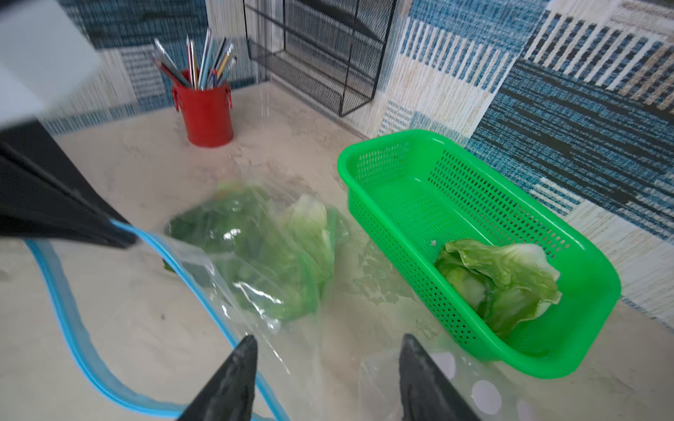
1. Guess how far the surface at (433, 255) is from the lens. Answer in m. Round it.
0.44 m.
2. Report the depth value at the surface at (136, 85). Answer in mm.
587 mm.
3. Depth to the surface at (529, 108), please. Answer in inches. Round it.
18 in.
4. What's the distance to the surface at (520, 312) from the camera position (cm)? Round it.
31 cm.
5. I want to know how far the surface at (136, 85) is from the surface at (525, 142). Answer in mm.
844 mm.
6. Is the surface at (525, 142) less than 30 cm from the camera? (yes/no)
No.
